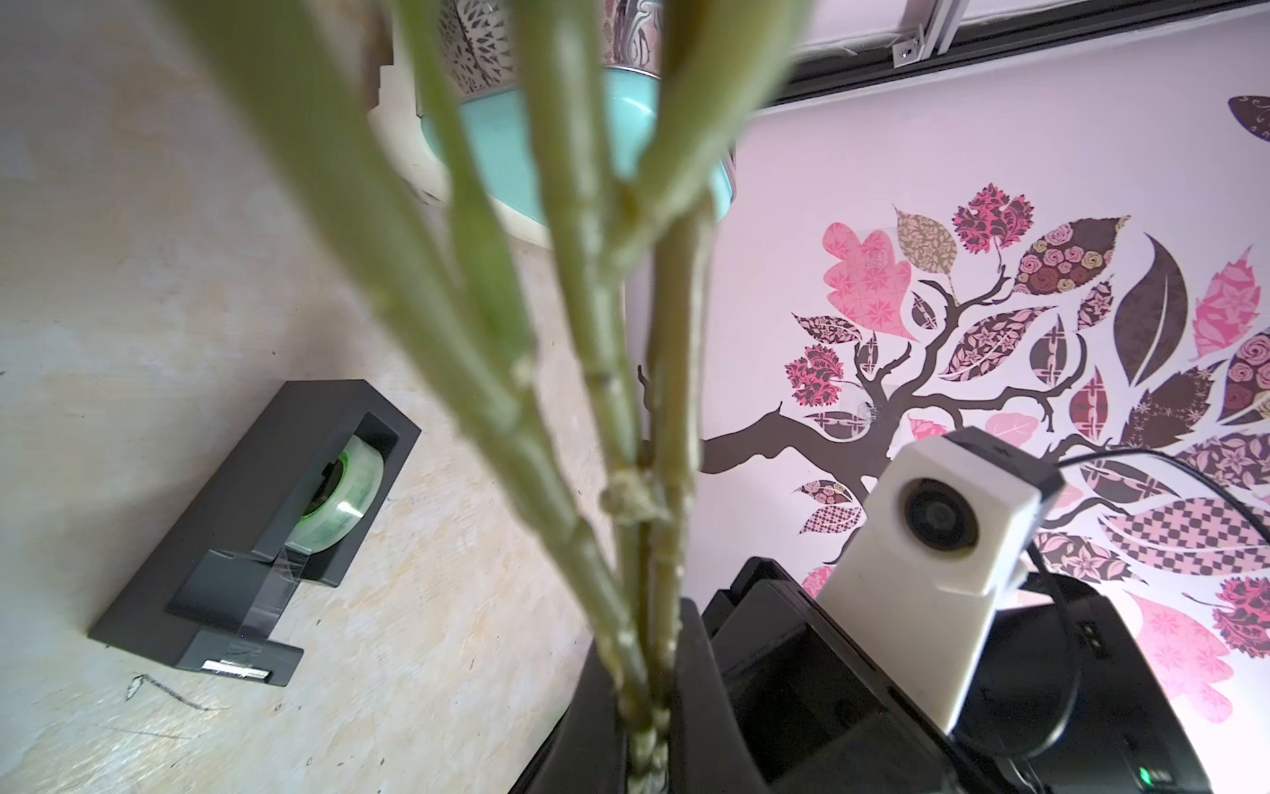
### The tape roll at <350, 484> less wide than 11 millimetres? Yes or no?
No.

